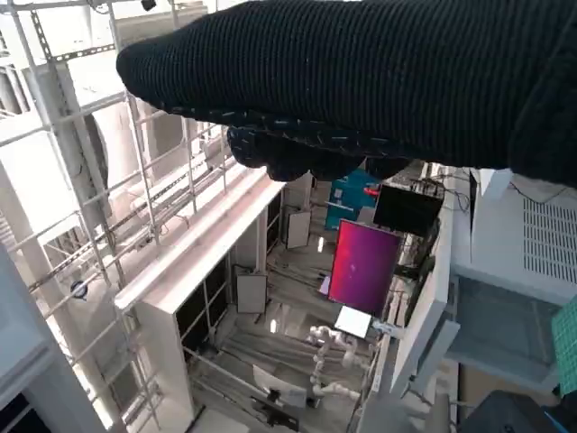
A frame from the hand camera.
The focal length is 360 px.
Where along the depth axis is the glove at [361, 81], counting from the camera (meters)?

0.061 m

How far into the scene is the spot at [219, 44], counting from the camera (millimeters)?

71 mm

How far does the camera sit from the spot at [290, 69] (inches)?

2.6 in

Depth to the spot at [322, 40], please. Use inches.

2.5 in

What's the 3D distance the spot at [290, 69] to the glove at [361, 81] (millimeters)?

13 mm

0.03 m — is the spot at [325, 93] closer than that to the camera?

no

